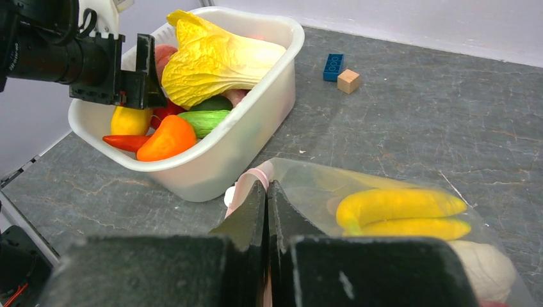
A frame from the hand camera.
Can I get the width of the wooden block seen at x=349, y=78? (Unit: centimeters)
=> Around 4.5 cm
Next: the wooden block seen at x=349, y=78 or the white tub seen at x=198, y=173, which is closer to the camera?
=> The white tub
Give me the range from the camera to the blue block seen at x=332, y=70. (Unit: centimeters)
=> Around 54.9 cm
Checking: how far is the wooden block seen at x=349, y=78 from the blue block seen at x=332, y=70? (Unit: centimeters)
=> Around 4.9 cm
